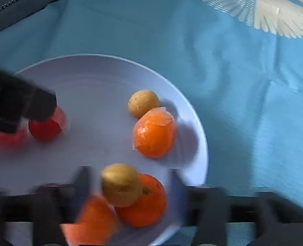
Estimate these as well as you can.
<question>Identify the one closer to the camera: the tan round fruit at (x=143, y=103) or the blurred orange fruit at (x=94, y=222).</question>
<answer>The blurred orange fruit</answer>
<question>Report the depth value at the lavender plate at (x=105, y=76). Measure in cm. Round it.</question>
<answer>Approximately 25cm</answer>
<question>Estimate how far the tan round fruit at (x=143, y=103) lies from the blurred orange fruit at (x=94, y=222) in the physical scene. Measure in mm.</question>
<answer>Approximately 114mm</answer>
